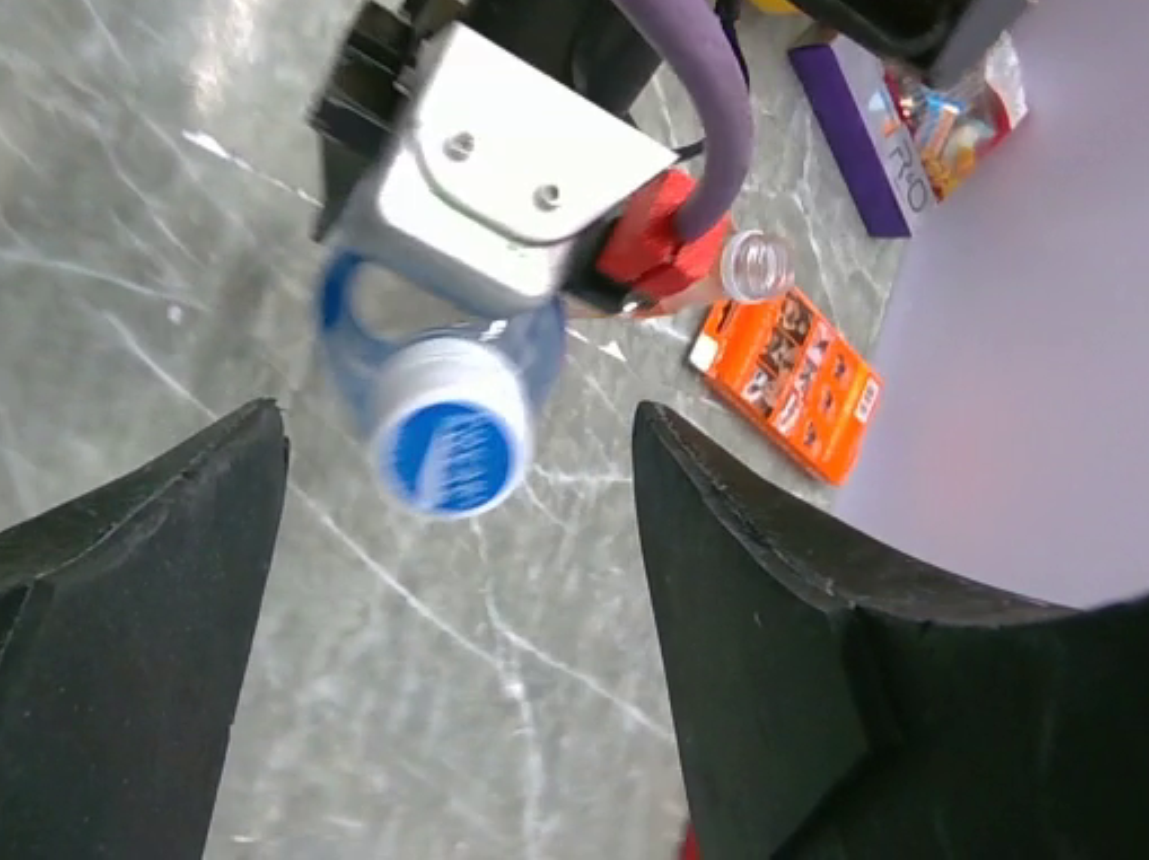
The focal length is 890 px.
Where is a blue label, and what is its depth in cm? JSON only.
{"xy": [452, 454], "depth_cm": 16.7}
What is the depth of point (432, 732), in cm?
54.7
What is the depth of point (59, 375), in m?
0.418
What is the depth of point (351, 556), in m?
0.509
